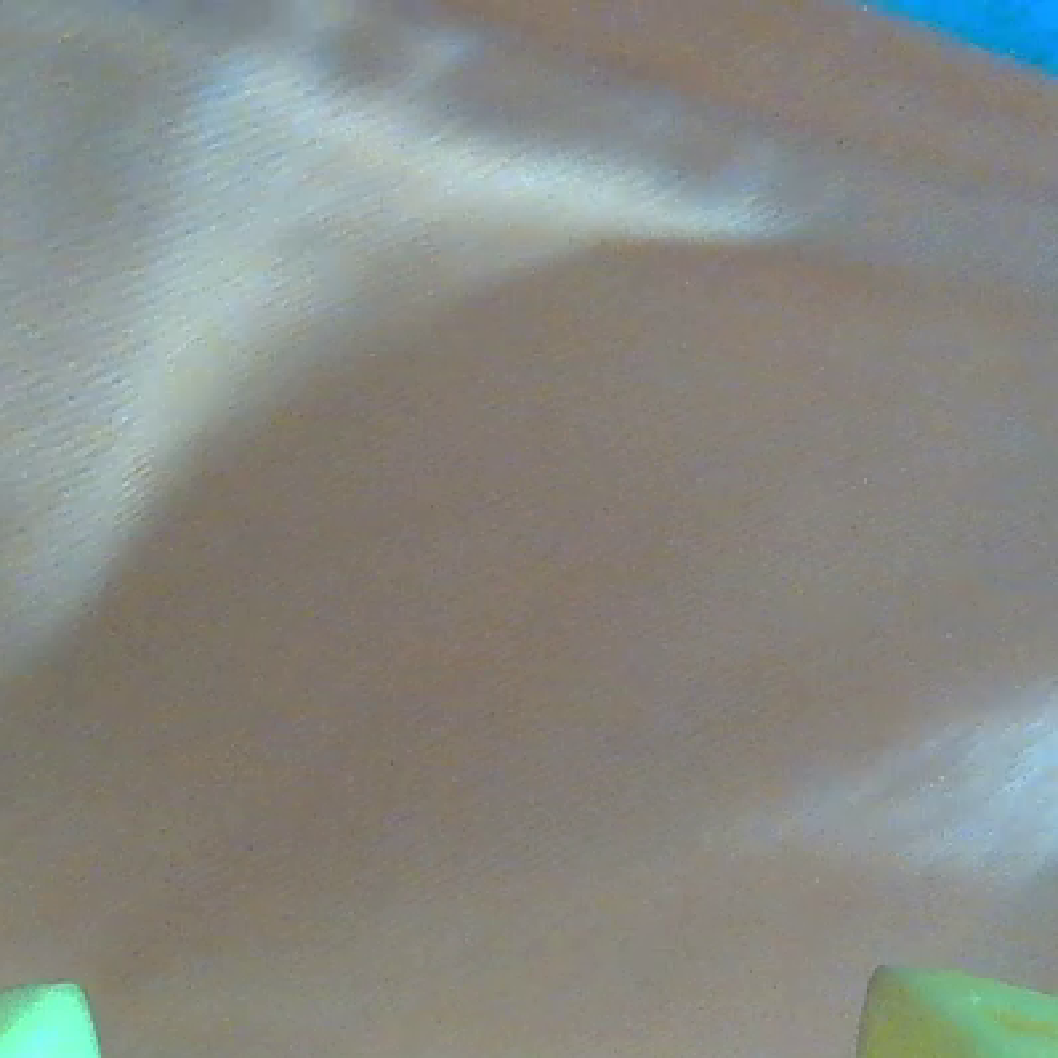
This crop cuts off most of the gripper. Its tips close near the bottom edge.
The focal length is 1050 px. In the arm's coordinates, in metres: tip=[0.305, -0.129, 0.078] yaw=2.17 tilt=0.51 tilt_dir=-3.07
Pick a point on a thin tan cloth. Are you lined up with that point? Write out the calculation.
Thin tan cloth: pixel (426, 556)
Going straight down, the gripper lands at: (349, 872)
Error right in the image ≈ 0.011 m
Error up in the image ≈ 0.047 m
Image right, in the arm's axes = (cos(yaw), sin(yaw)) = (cos(2.17), sin(2.17)) = (-0.564, 0.826)
Image up, in the arm's axes = (-sin(yaw), cos(yaw)) = (-0.826, -0.564)
Move = error right × image right + error up × image up = 0.011 × (-0.564, 0.826) + 0.047 × (-0.826, -0.564) = (-0.045, -0.017) m
Goal = tip + move = (0.305, -0.129) + (-0.045, -0.017) = (0.260, -0.146) m
Length of the move = √((-0.045)² + (-0.017)²) = 0.048 m
Lined up (within 0.02 m)? 0.048 ≥ 0.02, so no
